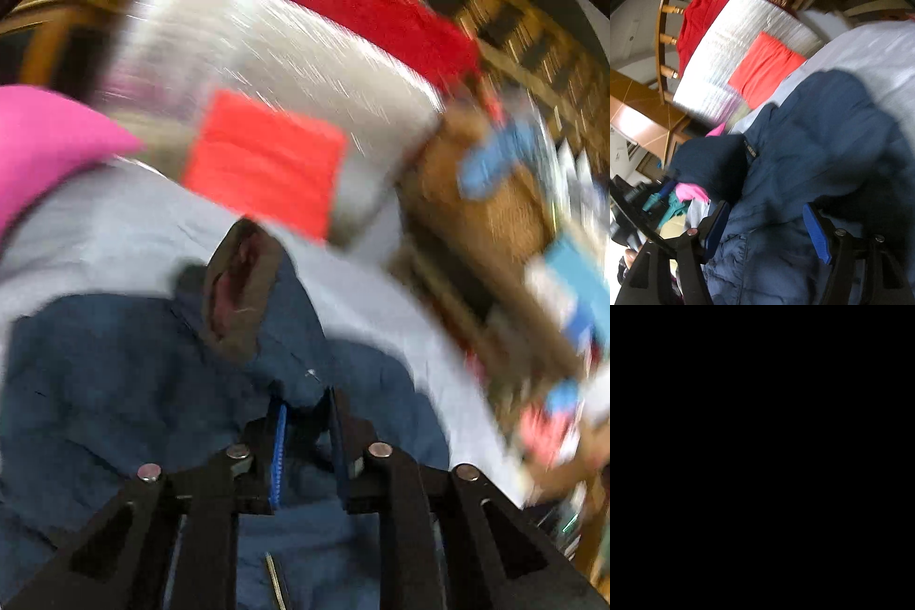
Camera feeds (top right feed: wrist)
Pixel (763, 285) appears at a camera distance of 114 mm.
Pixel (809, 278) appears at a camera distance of 85 mm.
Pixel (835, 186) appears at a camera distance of 116 mm.
